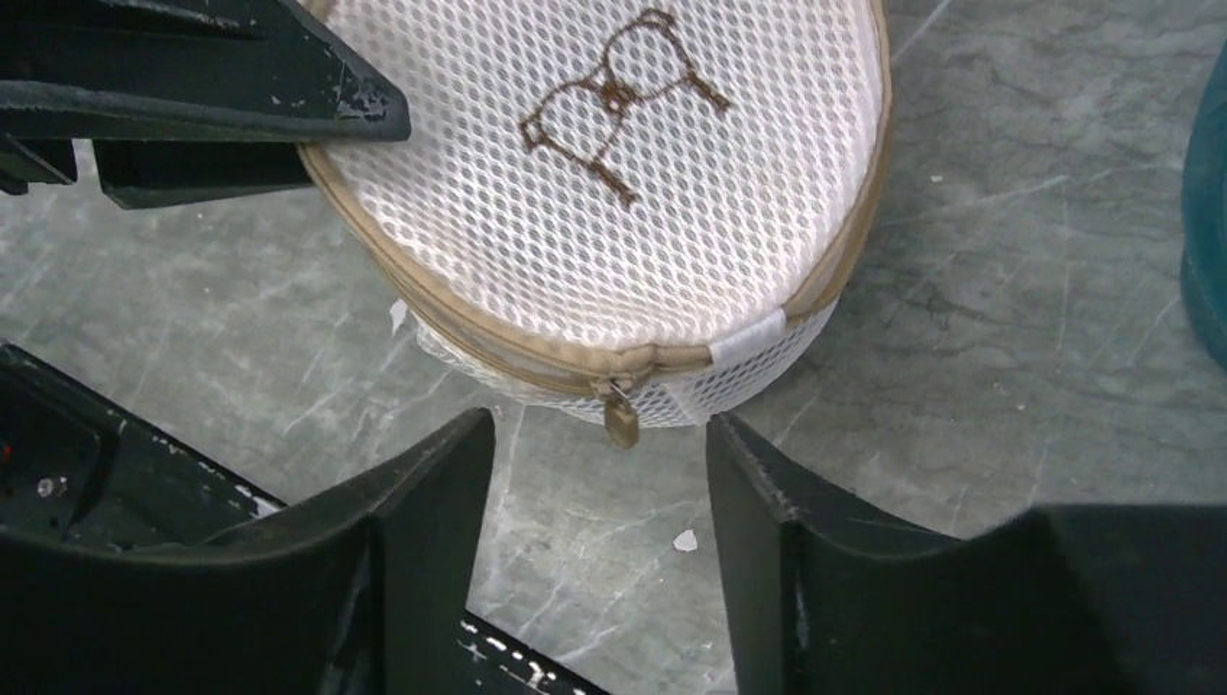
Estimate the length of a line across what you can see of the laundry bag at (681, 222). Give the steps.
True size ~ 14.4 cm
Endpoints: (349, 222), (870, 222)
Size in the image = 870 - 349 = 521 px
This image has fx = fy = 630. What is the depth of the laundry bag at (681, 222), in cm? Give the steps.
Depth = focal length * true size / size in the image = 630 * 14.4 / 521 = 17.4 cm
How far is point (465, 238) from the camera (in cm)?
17.0
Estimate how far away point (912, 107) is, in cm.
26.0
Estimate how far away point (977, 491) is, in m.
0.24
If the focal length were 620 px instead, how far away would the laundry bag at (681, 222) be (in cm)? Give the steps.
Depth = focal length * true size / size in the image = 620 * 14.4 / 521 = 17.1 cm
